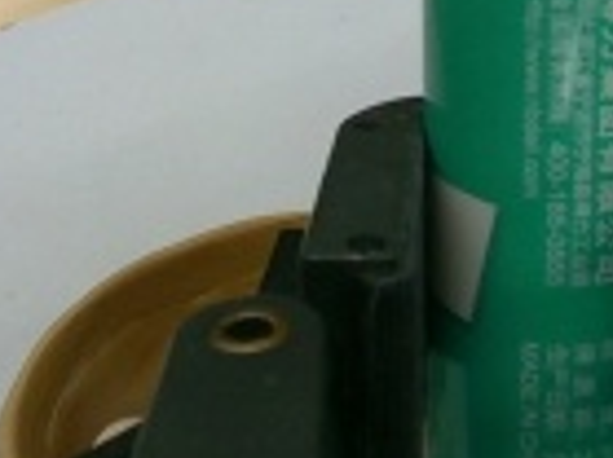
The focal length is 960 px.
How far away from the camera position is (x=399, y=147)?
8.7 cm

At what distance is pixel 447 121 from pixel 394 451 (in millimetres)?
28

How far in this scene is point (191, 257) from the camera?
0.177 metres

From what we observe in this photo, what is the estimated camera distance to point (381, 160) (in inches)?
3.31

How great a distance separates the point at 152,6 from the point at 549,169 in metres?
0.273

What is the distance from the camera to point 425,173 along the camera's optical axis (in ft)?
0.283

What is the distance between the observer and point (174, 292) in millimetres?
179

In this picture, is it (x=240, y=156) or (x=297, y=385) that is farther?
(x=240, y=156)

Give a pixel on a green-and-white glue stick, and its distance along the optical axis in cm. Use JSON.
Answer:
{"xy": [549, 156], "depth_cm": 7.7}

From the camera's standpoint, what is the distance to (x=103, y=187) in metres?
0.285

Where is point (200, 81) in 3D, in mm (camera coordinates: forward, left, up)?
(308, 32, 47)

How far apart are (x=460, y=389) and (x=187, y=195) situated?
202 millimetres

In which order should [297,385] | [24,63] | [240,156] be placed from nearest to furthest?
[297,385] < [240,156] < [24,63]

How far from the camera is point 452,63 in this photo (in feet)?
0.262

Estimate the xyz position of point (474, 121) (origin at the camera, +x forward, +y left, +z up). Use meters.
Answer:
(0.080, -0.014, 0.009)

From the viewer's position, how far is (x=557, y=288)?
8.0 centimetres

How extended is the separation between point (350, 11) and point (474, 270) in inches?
10.04
